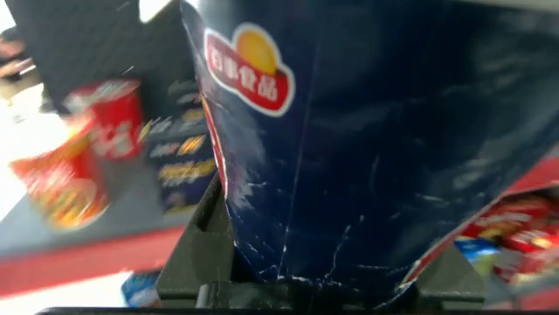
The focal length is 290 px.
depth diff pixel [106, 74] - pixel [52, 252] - 16.9cm
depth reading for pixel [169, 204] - 32.7cm
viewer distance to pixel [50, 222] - 31.0cm
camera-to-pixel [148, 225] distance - 32.2cm
